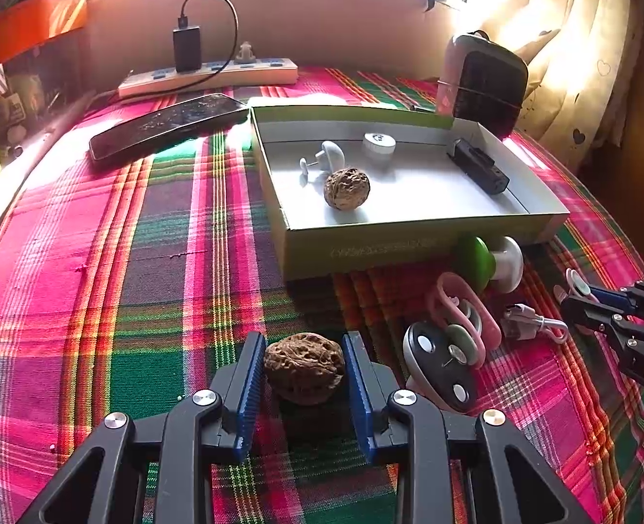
Question: I'm trying to tell which is farther from the camera, point (306,368) or point (230,65).
Answer: point (230,65)

Question: How far does point (71,339) lie from the point of view of this shot (centimetres)?
Answer: 10.8 cm

Question: Where along the depth axis is point (386,210), counting from the camera (centimetres)?
Answer: 19.7 cm

Question: Any idea how far point (443,362) is from point (395,117) (centimetres)?
Answer: 22.1 cm

